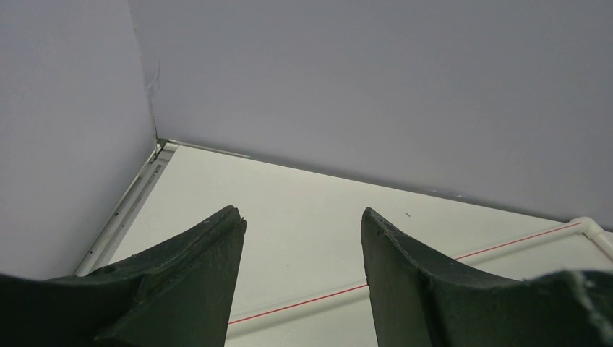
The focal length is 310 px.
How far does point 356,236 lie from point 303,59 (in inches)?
13.63

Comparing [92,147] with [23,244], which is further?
[92,147]

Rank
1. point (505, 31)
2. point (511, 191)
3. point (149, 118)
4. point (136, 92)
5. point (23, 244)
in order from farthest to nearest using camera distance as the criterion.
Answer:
point (511, 191) > point (149, 118) > point (136, 92) > point (505, 31) > point (23, 244)

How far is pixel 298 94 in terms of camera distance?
23.57 inches

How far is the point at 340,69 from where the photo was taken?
554 millimetres

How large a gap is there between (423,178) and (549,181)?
270 mm

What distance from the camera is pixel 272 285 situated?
52.2cm

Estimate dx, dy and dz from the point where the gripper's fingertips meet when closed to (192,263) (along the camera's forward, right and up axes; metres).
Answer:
(-0.061, -0.029, -0.008)

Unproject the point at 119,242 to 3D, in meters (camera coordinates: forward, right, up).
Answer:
(0.532, -0.327, -0.112)

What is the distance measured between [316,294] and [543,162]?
540 mm

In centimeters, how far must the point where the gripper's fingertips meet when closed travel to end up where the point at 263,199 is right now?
50.1

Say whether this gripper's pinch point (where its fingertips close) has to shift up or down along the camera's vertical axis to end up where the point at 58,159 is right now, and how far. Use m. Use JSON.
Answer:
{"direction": "up", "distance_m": 0.041}

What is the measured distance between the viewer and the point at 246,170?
686 mm

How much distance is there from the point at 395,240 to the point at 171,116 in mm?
676

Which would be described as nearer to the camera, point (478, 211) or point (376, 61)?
point (376, 61)

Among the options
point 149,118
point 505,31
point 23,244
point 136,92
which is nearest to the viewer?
point 23,244

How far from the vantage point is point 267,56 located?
0.55m

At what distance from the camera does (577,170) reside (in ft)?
2.14

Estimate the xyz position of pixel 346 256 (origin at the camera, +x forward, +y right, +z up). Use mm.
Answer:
(584, 67, -147)

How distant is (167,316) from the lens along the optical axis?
0.241 ft

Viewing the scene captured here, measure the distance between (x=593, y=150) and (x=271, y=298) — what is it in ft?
2.23

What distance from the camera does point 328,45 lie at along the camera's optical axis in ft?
1.72

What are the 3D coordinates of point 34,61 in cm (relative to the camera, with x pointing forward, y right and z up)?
(36.1, -32.1, 13.4)

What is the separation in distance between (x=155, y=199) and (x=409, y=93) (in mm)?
516

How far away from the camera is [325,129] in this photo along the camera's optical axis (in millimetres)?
649

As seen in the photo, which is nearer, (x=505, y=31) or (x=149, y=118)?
(x=505, y=31)

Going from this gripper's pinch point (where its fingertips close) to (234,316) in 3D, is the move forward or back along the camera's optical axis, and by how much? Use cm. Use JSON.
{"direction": "forward", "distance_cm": 31.9}
